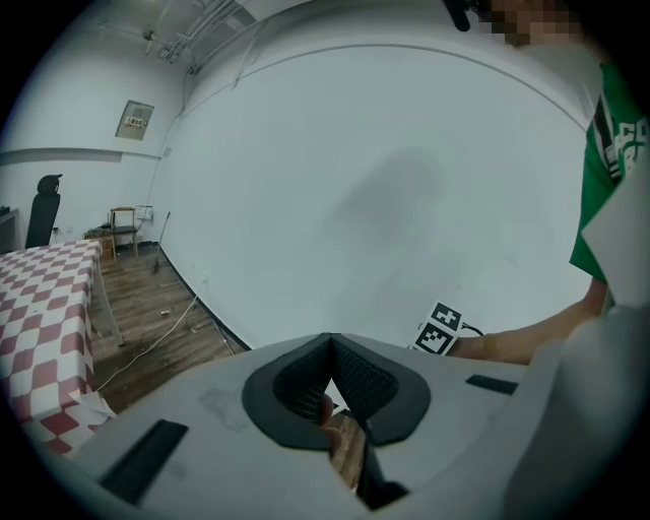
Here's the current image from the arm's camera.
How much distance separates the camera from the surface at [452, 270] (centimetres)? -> Estimated at 46.3 centimetres.
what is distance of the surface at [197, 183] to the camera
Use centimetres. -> 102.1 centimetres, roughly.
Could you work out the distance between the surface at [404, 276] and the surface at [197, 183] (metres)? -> Around 1.675 metres.
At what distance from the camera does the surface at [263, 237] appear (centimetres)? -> 77.0 centimetres, roughly.
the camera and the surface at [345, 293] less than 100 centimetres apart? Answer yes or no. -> Yes
